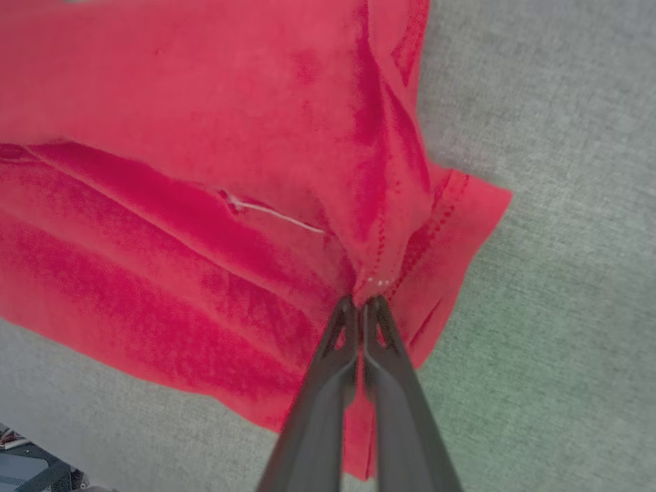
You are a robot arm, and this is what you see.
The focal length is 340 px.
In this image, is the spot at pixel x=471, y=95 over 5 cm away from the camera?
Yes
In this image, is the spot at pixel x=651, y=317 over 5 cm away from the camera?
Yes
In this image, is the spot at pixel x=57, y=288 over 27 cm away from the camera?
No
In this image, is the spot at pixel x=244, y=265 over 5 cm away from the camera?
Yes
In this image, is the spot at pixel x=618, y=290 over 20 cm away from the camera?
No
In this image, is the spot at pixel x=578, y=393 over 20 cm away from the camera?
No
